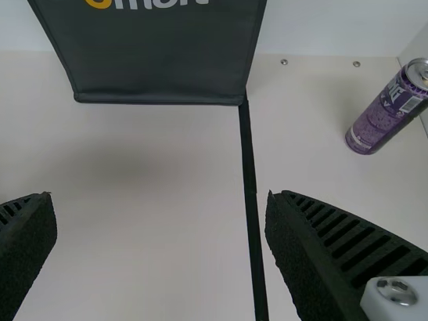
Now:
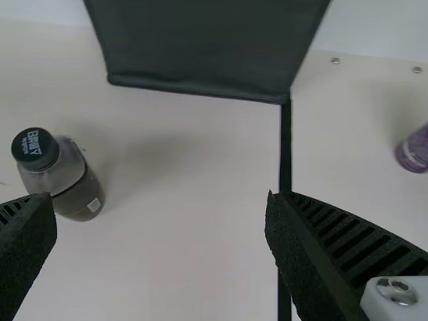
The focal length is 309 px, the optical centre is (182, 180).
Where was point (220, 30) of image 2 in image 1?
[172, 43]
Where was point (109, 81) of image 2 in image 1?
[76, 100]
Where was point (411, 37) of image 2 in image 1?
[345, 36]
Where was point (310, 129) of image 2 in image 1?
[267, 125]
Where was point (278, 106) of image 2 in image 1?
[236, 107]
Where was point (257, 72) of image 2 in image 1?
[212, 78]
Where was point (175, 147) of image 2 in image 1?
[144, 154]
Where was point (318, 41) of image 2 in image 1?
[265, 46]
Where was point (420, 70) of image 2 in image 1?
[359, 64]
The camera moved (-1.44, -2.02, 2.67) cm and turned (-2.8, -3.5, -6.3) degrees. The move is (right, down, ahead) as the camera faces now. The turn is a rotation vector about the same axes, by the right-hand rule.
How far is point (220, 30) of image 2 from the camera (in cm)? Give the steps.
Match in image 1: (172, 43)
Lens distortion: small
Without the rotation = (172, 43) rotated by (2.8, 3.5, 6.3) degrees = (207, 25)
Parallax in x = 207 - 220 = -13 px
Pixels from centre = 207 - 182 = 25 px
Depth = (focal length * move right - pixels from centre * move ahead) / parallax = (309 * (-1.44) - 25 * 2.67) / (-13) = (-444.96 - 66.75) / (-13) = -511.71 / (-13) = 39.4 cm
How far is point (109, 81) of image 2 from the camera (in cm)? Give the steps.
Match in image 1: (76, 100)
Lens distortion: small
Without the rotation = (76, 100) rotated by (2.8, 3.5, 6.3) degrees = (105, 75)
Parallax in y = 75 - 81 = -6 px, too small to triangulate
Depth ~ 50.1 cm
